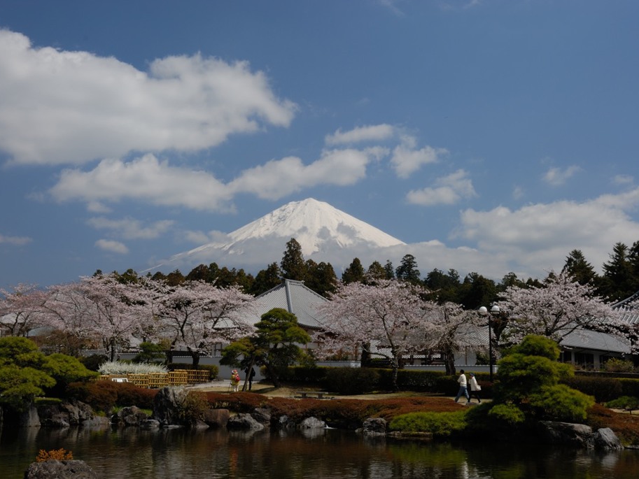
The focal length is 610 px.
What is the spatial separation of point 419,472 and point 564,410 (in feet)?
22.7

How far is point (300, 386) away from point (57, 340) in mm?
16113

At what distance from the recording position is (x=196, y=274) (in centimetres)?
7261

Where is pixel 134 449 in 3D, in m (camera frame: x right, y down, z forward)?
(-5.35, 6.06, 17.49)

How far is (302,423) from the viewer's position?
2380 centimetres

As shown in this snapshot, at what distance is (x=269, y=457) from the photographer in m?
16.2

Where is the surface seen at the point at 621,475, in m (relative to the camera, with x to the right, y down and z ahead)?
(6.75, 5.30, 13.79)

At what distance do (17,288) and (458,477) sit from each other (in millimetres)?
37798

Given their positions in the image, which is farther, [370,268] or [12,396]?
[370,268]

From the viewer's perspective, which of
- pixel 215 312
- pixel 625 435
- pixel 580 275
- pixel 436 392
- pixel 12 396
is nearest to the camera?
pixel 625 435

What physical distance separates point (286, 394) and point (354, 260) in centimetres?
4176

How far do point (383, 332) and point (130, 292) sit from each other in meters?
17.6

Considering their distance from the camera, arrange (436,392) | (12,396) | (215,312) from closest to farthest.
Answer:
(12,396) < (436,392) < (215,312)

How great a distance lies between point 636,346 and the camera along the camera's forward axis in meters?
33.0

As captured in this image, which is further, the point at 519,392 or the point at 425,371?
the point at 425,371

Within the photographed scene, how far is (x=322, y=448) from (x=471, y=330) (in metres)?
20.1

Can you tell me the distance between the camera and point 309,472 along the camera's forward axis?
45.9 feet

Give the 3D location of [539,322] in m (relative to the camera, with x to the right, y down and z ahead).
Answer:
(11.33, 4.30, 31.69)

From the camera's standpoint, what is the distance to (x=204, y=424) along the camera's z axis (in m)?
23.5

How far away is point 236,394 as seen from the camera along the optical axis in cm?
2601

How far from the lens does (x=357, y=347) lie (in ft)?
122

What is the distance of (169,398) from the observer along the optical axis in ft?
77.5
